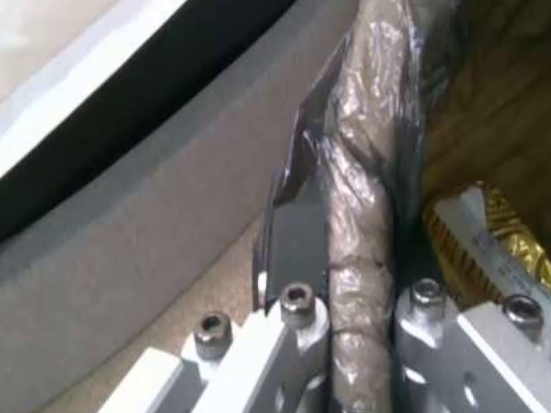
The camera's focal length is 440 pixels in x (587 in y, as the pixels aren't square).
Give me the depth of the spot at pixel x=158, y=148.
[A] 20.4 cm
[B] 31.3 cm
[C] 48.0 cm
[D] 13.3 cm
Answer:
C
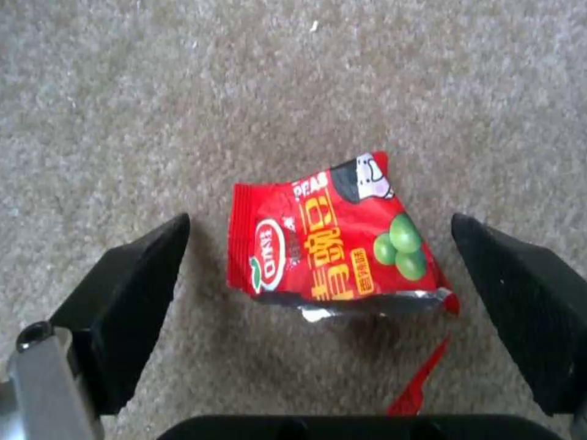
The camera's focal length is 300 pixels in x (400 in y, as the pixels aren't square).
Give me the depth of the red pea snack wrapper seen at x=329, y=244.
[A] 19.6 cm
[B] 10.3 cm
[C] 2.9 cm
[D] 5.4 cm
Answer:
B
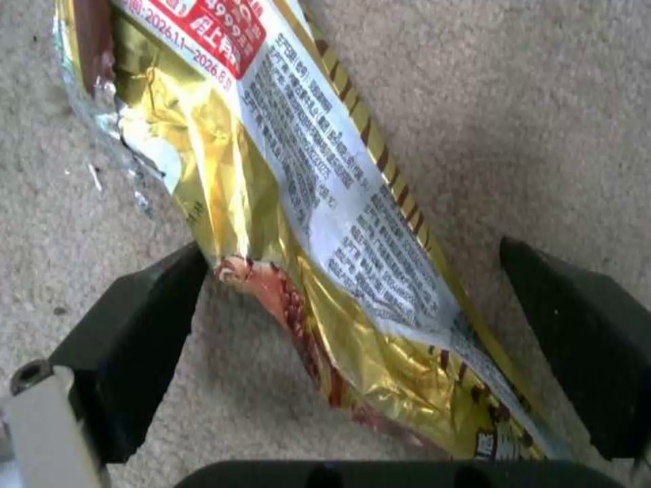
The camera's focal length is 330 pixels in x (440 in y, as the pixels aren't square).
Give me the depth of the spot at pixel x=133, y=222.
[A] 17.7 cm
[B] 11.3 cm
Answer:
B
